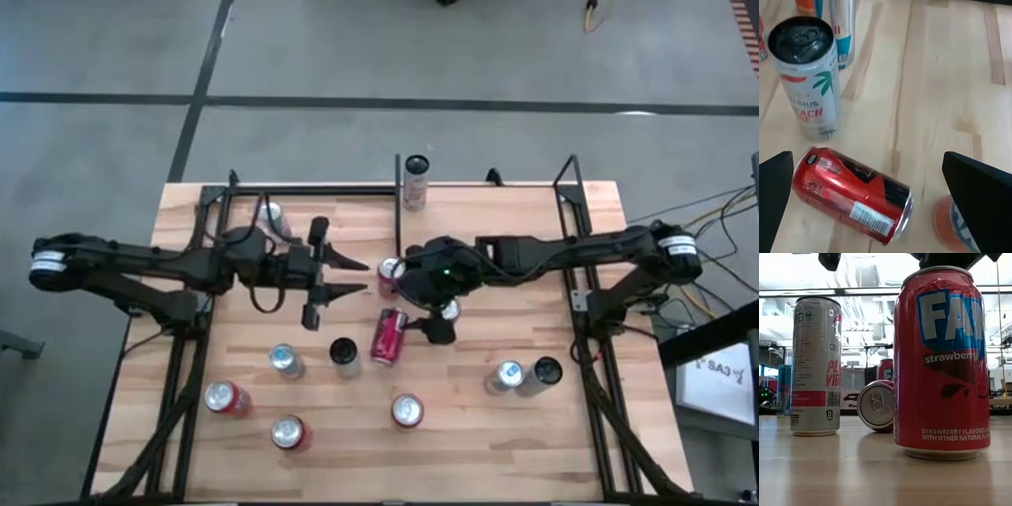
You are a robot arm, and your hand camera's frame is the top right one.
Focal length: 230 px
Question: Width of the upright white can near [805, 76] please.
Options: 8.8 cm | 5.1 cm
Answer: 5.1 cm

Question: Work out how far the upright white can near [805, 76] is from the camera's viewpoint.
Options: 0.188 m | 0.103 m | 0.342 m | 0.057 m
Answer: 0.188 m

